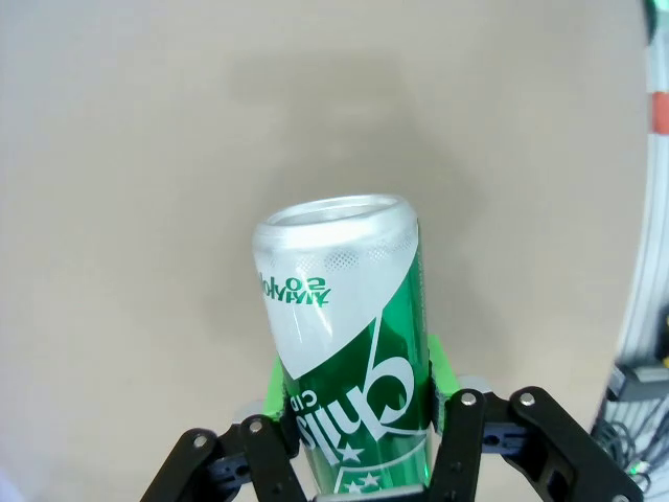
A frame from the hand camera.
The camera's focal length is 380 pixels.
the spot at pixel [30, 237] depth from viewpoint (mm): 184
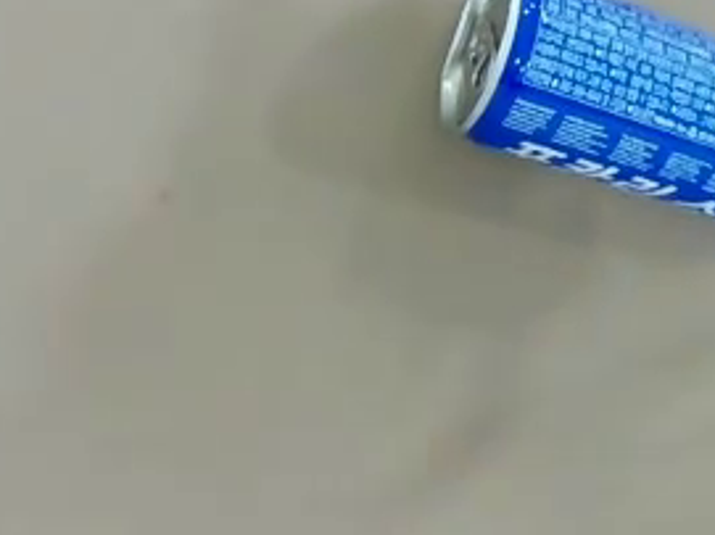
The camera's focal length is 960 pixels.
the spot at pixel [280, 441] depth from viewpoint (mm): 301
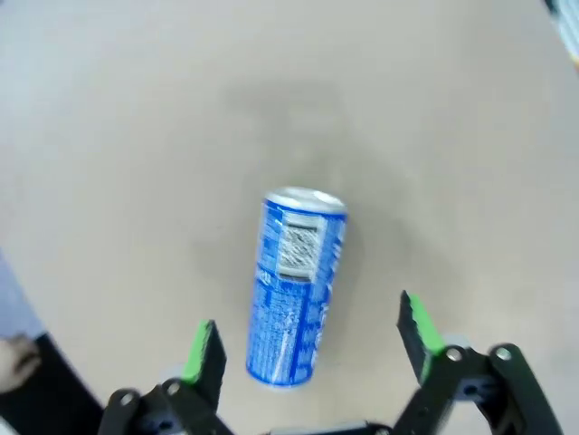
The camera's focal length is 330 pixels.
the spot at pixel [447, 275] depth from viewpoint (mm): 233
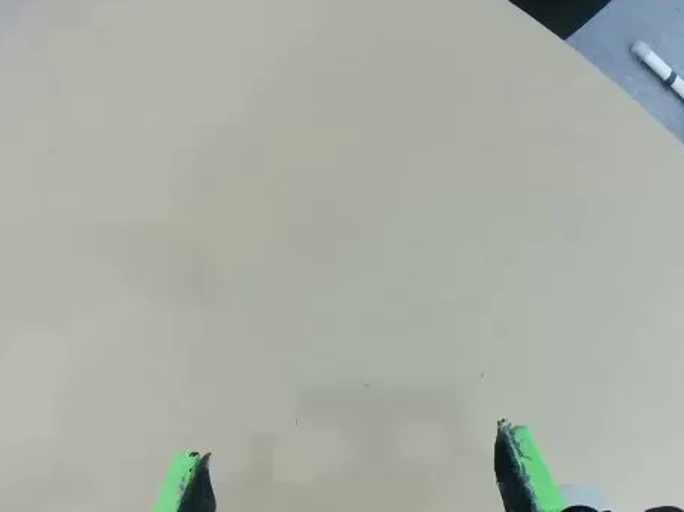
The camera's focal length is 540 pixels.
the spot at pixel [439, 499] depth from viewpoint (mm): 250
